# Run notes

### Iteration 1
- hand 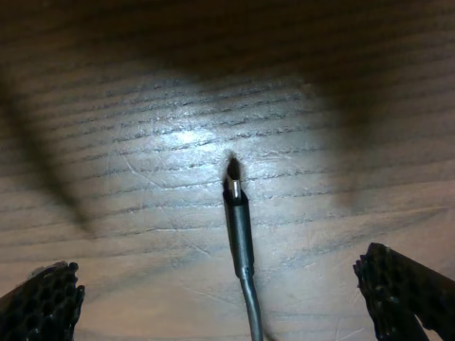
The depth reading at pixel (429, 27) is 7 cm.
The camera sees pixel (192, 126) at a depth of 8 cm.
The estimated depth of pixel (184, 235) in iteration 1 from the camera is 11 cm.

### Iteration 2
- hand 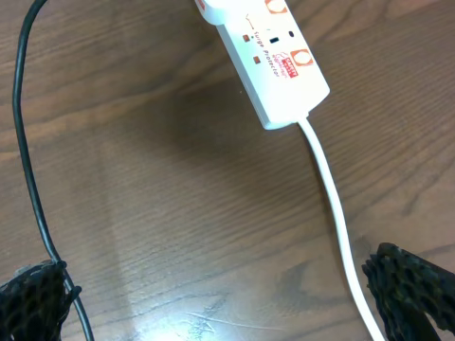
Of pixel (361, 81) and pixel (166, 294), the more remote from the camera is pixel (361, 81).
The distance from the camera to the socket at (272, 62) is 27 cm.
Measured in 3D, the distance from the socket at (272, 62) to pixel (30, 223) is 25 cm.
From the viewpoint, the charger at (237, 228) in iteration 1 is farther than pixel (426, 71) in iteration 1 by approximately 3 cm.
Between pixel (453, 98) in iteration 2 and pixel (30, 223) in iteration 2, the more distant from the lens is pixel (453, 98) in iteration 2.
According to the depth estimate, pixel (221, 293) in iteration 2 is 26 cm from the camera.
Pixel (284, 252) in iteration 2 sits 27 cm from the camera.
